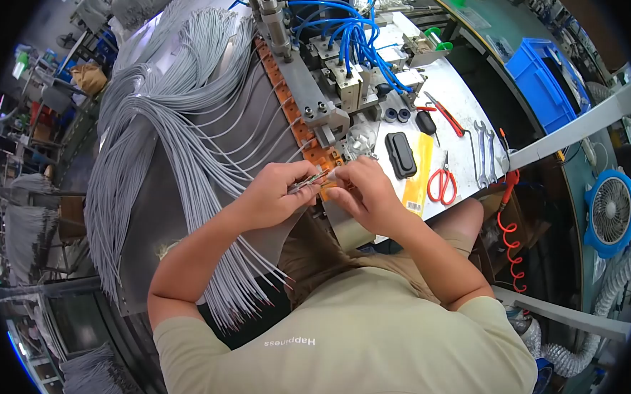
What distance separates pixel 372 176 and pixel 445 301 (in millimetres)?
261

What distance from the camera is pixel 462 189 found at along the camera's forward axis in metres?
0.46

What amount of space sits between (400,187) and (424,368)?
37.8cm

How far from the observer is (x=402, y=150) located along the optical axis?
1.487ft

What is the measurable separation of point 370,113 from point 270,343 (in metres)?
0.51

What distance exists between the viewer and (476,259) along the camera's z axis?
75.7cm

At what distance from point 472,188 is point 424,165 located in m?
0.15

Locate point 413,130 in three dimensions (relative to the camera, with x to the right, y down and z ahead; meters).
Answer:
(0.239, -0.163, 0.485)

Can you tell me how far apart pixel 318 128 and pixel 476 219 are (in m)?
0.55

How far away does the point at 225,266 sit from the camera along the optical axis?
13.78 inches

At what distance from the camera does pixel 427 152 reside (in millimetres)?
472

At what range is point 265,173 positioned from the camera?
26.9cm

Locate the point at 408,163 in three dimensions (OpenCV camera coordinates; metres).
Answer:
(0.203, -0.073, 0.447)

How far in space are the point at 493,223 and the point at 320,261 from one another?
0.93 meters

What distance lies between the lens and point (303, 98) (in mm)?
297

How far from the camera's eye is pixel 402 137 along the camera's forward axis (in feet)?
1.50

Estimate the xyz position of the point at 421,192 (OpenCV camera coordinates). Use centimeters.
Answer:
(24.3, -1.2, 46.4)

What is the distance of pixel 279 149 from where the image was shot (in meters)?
0.39
